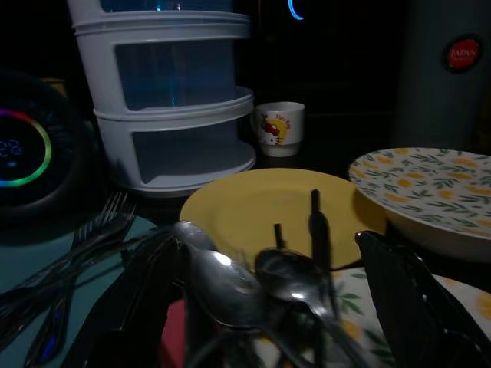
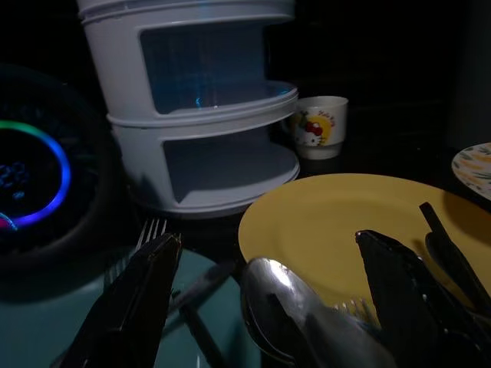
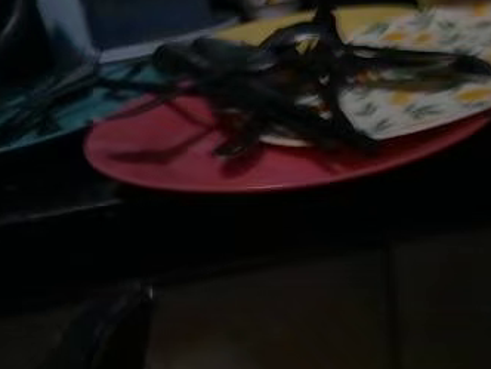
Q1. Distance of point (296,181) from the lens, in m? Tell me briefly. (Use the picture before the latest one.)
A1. Approximately 0.381m.

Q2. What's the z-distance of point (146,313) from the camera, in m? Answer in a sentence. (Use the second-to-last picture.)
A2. I'd estimate 0.076m.

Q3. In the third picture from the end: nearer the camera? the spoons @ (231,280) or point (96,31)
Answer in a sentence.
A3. It's the spoons @ (231,280).

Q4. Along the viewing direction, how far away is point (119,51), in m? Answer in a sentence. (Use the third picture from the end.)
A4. It's 0.371m away.

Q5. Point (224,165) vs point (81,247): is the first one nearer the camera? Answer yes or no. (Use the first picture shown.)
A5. No

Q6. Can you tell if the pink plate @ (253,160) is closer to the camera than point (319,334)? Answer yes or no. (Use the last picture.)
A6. Yes

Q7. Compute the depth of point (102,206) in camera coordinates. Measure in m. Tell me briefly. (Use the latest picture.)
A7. 0.297m from the camera.

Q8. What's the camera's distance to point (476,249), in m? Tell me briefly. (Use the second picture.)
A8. Close to 0.254m.

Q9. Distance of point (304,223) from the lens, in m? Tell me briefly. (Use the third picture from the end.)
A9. 0.352m or so.

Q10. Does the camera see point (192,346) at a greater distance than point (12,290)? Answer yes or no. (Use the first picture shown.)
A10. No

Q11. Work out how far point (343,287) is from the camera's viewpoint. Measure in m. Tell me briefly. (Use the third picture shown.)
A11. 0.354m from the camera.

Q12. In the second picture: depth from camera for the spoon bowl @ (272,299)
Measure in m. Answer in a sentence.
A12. The depth is 0.197m.

